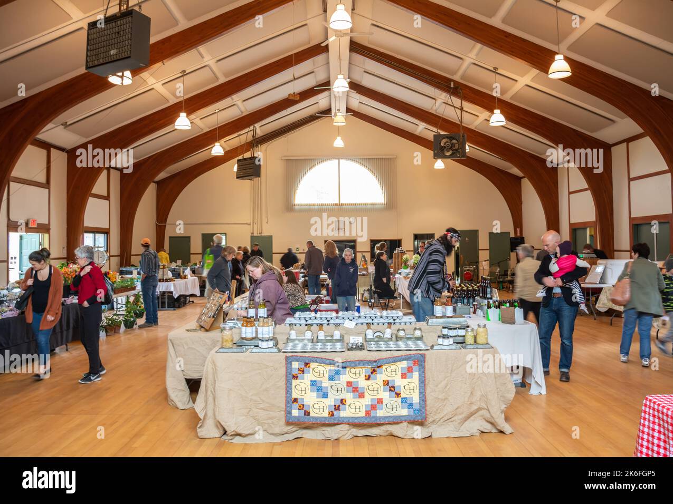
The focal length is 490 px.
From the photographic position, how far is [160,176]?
52.4 ft

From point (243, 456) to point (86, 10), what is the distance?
5.86 metres

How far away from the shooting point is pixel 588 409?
404 cm

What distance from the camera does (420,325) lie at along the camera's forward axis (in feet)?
13.4

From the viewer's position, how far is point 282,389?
11.5 feet

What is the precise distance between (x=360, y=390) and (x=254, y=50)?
817cm

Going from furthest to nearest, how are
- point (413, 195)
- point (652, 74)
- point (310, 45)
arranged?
1. point (413, 195)
2. point (310, 45)
3. point (652, 74)

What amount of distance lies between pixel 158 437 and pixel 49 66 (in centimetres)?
601

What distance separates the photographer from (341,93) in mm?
14054

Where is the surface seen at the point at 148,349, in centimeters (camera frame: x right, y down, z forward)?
(-260, 134, 678)

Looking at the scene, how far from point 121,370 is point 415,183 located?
12.4 meters

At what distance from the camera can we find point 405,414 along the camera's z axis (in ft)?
11.4

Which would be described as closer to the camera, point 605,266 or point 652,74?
point 652,74

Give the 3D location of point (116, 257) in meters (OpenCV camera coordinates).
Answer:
(-5.87, 0.15, 13.14)

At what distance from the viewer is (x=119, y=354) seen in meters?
6.48

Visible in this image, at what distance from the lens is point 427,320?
4071 mm

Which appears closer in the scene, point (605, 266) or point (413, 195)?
point (605, 266)

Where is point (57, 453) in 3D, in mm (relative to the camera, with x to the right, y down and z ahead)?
(-1860, 1348, 3288)

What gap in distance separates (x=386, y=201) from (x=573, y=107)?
24.4 ft

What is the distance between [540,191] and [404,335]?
36.0 feet

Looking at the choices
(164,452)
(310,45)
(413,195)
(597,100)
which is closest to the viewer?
(164,452)

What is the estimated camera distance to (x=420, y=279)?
16.2ft

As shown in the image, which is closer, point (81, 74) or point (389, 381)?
point (389, 381)
